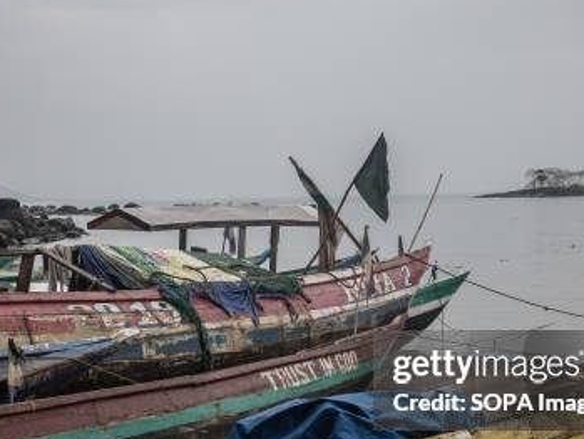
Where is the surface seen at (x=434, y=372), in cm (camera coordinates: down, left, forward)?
(162, -150, 781)

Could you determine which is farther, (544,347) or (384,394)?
(544,347)

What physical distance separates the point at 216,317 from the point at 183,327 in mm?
662

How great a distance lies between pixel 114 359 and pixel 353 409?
3.72 meters

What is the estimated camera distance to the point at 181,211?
11.8 metres

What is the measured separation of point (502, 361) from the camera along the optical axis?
7.49 meters

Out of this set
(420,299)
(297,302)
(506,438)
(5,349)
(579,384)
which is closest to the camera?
(506,438)

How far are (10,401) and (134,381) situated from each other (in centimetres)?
212

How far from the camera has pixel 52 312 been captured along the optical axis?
8.87 m

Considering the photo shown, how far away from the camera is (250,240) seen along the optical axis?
71.3 meters

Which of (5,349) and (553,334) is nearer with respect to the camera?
(5,349)

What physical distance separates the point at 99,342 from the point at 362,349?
10.7ft

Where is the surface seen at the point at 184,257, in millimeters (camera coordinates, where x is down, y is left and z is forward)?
(565, 1589, 11050)

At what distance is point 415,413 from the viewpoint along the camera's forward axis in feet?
18.5

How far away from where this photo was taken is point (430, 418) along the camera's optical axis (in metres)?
5.62

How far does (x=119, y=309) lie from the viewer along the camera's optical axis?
9.25 metres

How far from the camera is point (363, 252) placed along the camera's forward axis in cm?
1105

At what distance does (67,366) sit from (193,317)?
7.75ft

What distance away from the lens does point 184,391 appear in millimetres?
6964

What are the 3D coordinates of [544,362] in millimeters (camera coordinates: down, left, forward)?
(1478, -2603, 7656)

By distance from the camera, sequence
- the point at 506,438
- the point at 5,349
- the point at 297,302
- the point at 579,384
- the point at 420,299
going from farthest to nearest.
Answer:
the point at 420,299
the point at 297,302
the point at 5,349
the point at 579,384
the point at 506,438

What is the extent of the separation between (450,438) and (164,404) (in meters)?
2.74

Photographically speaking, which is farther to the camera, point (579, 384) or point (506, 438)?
point (579, 384)
